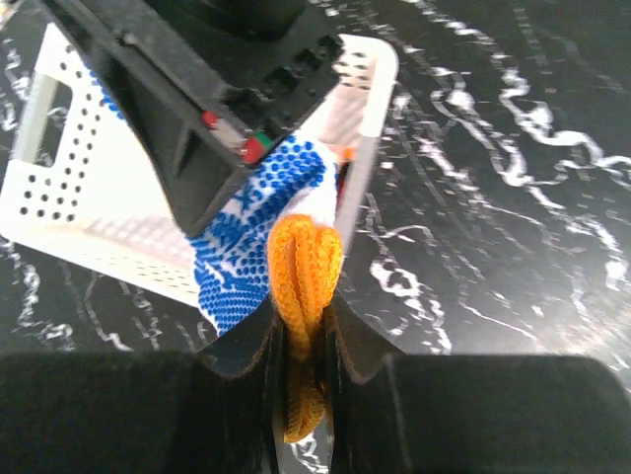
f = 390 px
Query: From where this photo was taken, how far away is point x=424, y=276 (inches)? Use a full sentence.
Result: The estimated depth of point x=424, y=276 from the camera is 12.6 in.
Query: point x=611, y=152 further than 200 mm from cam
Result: Yes.
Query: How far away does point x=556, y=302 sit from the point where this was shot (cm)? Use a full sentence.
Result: In this image, the depth of point x=556, y=302 is roughly 29.4 cm.
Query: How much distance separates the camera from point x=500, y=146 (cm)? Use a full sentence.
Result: The distance between the lens and point x=500, y=146 is 31.0 cm.
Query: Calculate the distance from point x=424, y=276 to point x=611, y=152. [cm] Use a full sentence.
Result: The straight-line distance between point x=424, y=276 and point x=611, y=152 is 16.9 cm.
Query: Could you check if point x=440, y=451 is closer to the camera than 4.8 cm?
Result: Yes.
